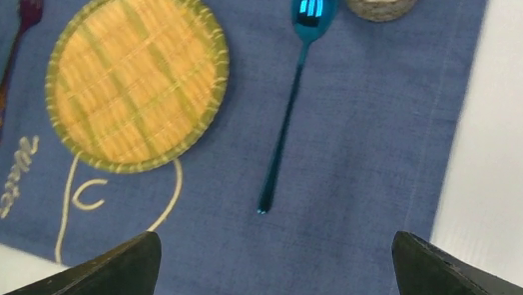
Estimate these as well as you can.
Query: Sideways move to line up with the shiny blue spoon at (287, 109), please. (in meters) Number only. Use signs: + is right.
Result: 0.007
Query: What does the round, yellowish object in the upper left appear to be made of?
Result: It appears to be made of a woven, plant-like material such as bamboo or straw.
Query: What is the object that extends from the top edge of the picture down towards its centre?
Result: It is a spoon with a shiny blue finish.
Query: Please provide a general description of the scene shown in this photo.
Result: The photo shows a dark blue cloth spread over a pale surface, with a round, yellowish woven item and a slender blue spoon lying on it. Part of a dark utensil is visible at the left edge, and a partly cropped round object sits at the top. Light-coloured markings decorate the left side of the cloth, and two dark gripper fingers enter from the bottom of the view.
